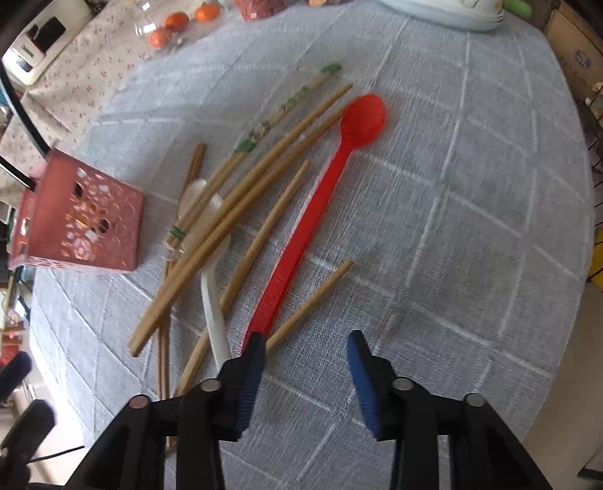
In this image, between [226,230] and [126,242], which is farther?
[126,242]

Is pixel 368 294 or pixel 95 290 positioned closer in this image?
pixel 368 294

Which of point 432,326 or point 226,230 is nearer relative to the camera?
point 432,326

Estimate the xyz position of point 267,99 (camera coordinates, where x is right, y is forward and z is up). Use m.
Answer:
(-0.027, 0.175, 0.116)

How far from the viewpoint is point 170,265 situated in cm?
15.4

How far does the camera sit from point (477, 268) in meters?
0.119

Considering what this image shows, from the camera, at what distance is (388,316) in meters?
0.125

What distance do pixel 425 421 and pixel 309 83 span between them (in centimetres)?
21.1

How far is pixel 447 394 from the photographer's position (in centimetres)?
10.6

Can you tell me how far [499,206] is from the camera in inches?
4.83

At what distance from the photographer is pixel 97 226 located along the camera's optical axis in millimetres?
132

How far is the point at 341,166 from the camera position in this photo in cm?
14.5

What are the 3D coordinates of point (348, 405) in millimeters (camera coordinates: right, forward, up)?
(26, 118, -89)

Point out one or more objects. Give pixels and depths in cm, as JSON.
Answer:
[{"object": "red spoon", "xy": [318, 203], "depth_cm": 14.2}]

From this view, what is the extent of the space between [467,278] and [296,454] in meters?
0.150

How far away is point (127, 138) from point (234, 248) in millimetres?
205

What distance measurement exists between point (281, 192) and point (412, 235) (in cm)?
8.2

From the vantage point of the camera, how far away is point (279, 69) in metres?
0.181
